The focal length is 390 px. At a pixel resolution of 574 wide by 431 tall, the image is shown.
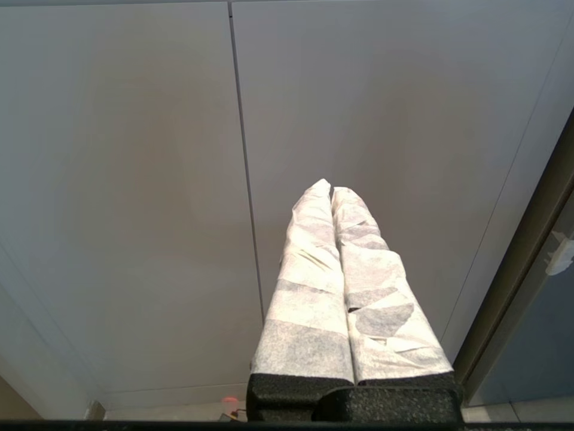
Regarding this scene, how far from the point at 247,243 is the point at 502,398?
3.134 ft

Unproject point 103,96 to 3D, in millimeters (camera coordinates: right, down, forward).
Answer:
(-252, -163, 540)

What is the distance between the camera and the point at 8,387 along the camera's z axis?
0.731 meters

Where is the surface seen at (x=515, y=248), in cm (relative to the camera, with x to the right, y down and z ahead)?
(50.4, 7.3, 84.9)

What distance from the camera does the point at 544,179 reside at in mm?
745

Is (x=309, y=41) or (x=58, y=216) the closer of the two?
(x=309, y=41)

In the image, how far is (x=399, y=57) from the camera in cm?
55.0

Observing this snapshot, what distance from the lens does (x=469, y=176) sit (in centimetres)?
69.8

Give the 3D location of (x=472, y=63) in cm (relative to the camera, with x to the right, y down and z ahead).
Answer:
(26.8, -22.0, 56.2)

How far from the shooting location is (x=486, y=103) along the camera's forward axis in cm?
60.5

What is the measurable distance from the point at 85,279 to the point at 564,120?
2.990ft

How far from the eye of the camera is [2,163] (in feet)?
1.938

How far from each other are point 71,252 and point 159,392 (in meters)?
0.591

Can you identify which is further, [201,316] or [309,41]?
[201,316]

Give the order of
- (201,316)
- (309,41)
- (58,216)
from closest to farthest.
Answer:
1. (309,41)
2. (58,216)
3. (201,316)

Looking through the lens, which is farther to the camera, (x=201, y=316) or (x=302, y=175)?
(x=201, y=316)

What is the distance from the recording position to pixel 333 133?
24.45 inches

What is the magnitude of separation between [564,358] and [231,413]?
92.5cm

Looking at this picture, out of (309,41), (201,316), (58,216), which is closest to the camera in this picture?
(309,41)

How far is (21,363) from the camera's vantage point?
78.0cm

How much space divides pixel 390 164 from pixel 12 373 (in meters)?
0.806

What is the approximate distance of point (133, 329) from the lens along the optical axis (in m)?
0.897

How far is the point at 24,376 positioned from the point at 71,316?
0.441 ft
